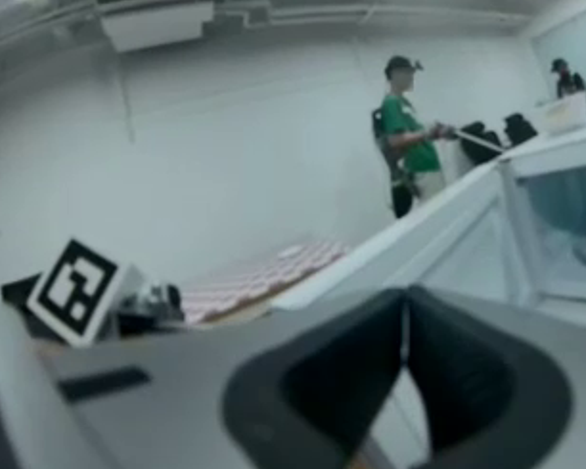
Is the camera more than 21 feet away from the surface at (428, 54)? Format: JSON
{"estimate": false}

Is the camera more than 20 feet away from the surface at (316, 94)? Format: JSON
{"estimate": false}

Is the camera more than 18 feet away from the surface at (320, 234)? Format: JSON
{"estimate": false}

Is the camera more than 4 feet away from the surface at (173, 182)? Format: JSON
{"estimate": true}

